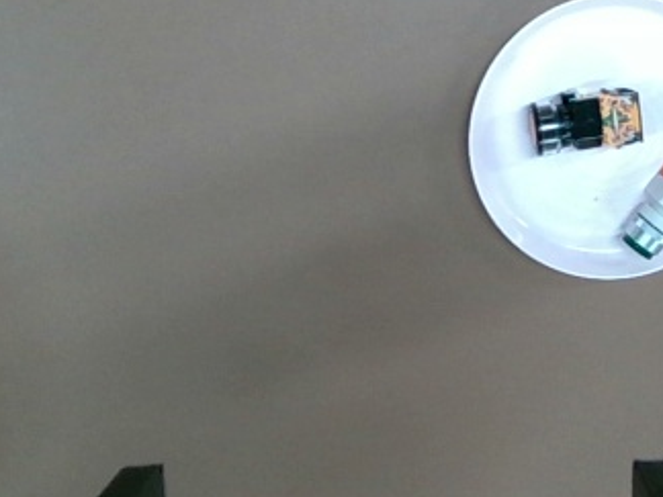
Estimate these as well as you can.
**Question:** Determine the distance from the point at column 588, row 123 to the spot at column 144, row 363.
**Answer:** About 13.8 in.

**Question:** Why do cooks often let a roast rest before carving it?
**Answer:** Resting helps the meat keep more of its juices when it is cut.

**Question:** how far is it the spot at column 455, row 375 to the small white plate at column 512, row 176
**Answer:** About 5.9 in.

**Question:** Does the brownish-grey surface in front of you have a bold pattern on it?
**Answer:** No, it looks plain, with only soft shading across it.

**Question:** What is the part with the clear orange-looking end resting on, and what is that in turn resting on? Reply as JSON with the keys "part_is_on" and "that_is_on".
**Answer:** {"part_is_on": "white plate", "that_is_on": "brownish-grey surface"}

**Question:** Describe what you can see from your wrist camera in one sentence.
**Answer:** A mostly bare brownish-grey surface has a round white plate at the upper right holding two small parts that look like electrical components, and dark gripper tips show at the bottom corners.

